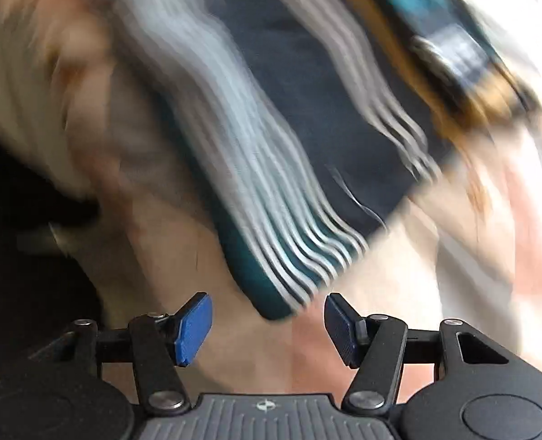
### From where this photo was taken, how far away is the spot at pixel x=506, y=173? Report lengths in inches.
Roughly 12.9 inches from the viewpoint.

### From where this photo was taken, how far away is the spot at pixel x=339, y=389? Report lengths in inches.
Roughly 8.3 inches from the viewpoint.

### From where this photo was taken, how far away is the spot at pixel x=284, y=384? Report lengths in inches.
Roughly 8.1 inches from the viewpoint.

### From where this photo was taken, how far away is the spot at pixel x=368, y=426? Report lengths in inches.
Roughly 2.0 inches from the viewpoint.

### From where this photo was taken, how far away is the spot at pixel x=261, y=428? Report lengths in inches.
Roughly 2.0 inches from the viewpoint.

